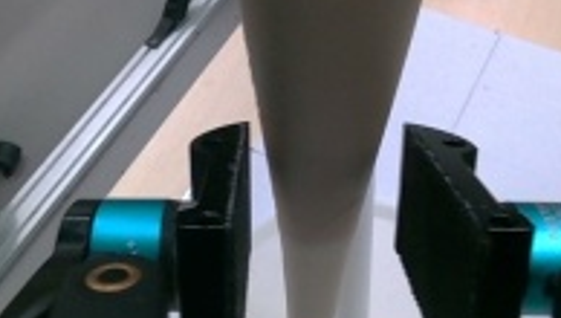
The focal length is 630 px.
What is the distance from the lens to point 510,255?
78mm

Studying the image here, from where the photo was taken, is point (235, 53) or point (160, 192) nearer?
point (160, 192)

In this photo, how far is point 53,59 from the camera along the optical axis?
4.655 feet

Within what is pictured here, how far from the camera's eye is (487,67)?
20.13 inches

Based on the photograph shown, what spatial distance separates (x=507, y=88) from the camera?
500mm

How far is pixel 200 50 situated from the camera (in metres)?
1.407

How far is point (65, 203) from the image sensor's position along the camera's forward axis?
1.217 meters

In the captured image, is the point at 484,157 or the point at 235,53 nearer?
the point at 484,157

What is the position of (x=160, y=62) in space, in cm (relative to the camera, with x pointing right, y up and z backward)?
(-26.6, 21.5, -138.2)

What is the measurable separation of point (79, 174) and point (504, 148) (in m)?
0.962

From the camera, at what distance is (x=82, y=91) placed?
1361 mm

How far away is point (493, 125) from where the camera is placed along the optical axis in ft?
1.581

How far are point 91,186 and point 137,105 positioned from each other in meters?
0.204

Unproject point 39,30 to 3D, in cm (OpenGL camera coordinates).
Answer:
(-57.4, 30.6, -147.1)

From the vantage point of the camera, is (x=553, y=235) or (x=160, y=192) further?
(x=160, y=192)

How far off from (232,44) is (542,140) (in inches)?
10.80

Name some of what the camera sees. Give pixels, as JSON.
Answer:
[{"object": "handle", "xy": [333, 18]}]

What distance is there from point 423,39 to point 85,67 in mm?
1036
